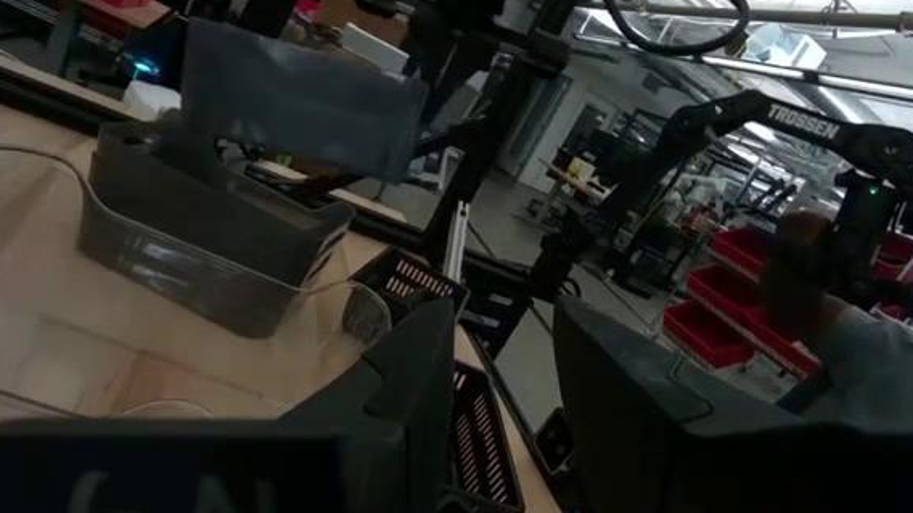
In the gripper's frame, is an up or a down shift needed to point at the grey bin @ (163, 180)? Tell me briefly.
Move down.
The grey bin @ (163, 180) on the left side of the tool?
Yes
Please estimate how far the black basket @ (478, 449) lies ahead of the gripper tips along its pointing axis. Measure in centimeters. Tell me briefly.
Around 22.6 cm forward.
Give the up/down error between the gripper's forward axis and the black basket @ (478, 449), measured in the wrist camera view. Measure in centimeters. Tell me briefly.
Go 24.2 cm down.
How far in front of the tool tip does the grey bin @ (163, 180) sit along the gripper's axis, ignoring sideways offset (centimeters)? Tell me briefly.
About 29.2 cm, forward only.
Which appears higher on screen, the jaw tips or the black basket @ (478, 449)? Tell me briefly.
In the image, the jaw tips appear higher than the black basket @ (478, 449).
